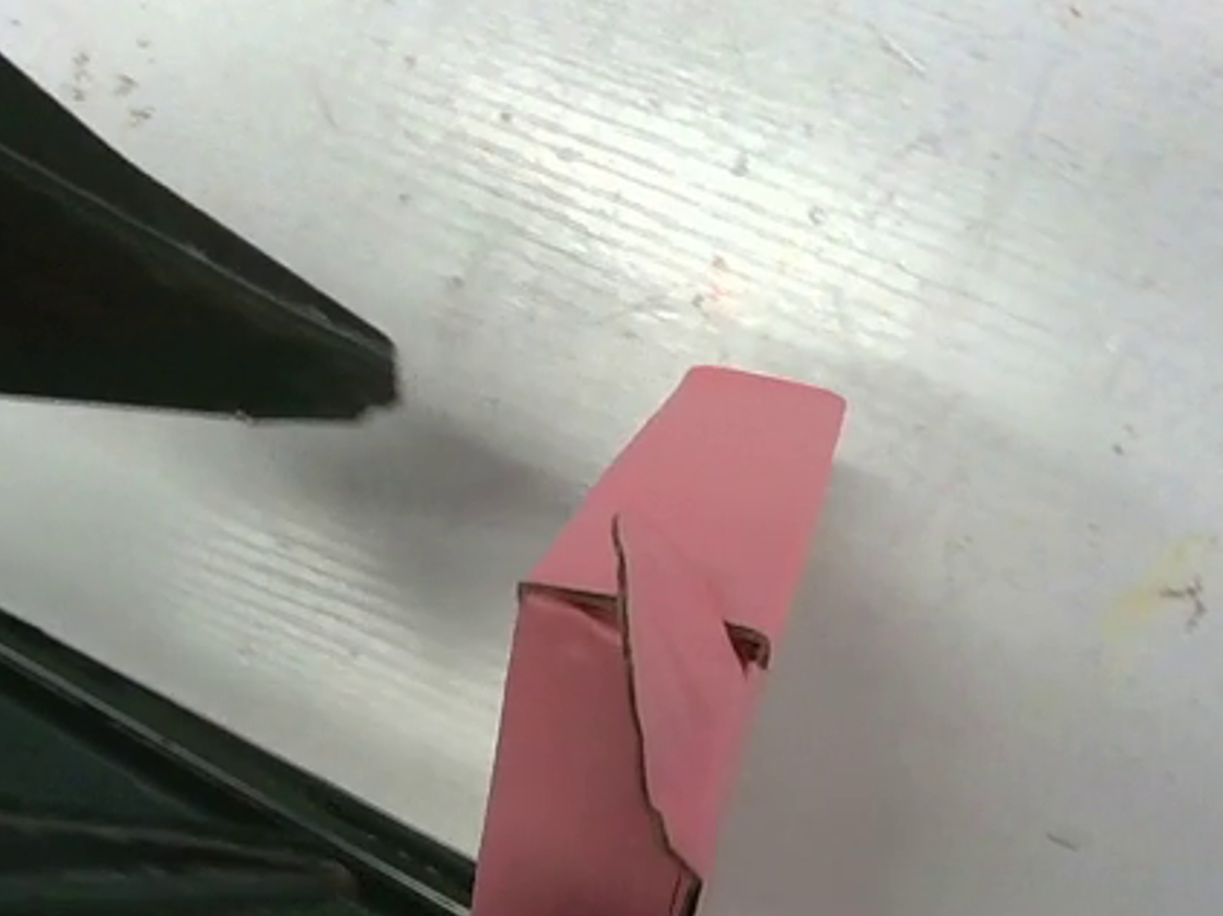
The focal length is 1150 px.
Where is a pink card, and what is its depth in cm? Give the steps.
Location: (659, 592)
Endpoints: (494, 769), (716, 834)
Apparent size = √((716 - 494)² + (834 - 769)²) = 231 px
Actual size ≈ 2.4 cm
Depth = focal length × actual size / apparent size = 1150 × 2.4 / 231 = 11.9 cm
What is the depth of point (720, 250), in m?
0.22
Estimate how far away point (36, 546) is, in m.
0.26
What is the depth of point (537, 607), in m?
0.11
